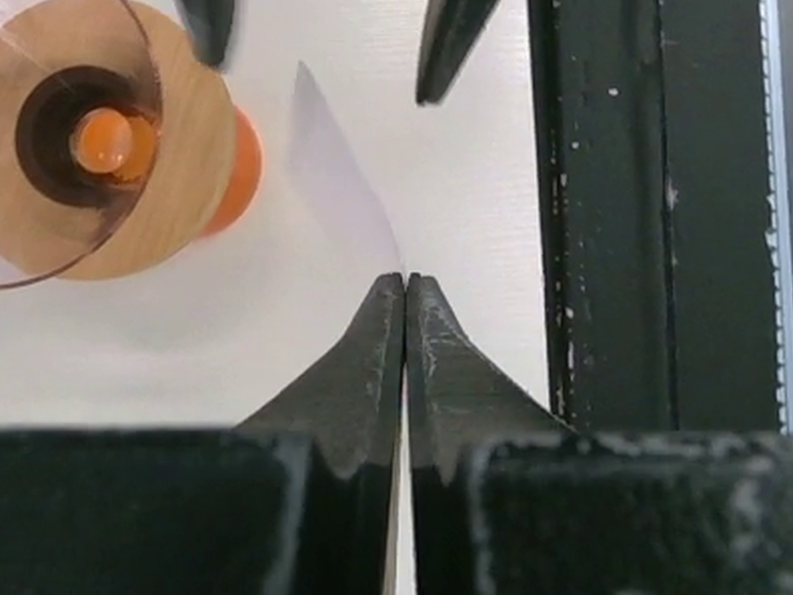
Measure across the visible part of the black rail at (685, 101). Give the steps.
Actual span ~ 13.3 cm
Edges: (535, 110), (767, 97)
Span in the image = sqrt((767 - 535)**2 + (110 - 97)**2) = 232 px
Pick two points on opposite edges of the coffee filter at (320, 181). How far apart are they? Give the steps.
Actual span ~ 3.9 cm
Edges: (299, 193), (358, 162)
Span in the image = sqrt((358 - 299)**2 + (193 - 162)**2) = 67 px
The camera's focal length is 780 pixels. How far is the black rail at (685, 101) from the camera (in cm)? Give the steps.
Distance = focal length * actual span / span in the image = 780 * 13.3 / 232 = 44.7 cm
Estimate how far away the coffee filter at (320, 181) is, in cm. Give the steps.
Distance = focal length * actual span / span in the image = 780 * 3.9 / 67 = 45.4 cm
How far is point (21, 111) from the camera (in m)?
0.324
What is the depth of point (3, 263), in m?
0.290
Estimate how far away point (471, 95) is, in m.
0.460
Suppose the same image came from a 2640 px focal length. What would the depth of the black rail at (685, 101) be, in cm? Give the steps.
Distance = focal length * actual span / span in the image = 2640 * 13.3 / 232 = 151.3 cm
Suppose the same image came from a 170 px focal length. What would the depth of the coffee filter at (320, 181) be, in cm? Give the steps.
Distance = focal length * actual span / span in the image = 170 * 3.9 / 67 = 9.9 cm
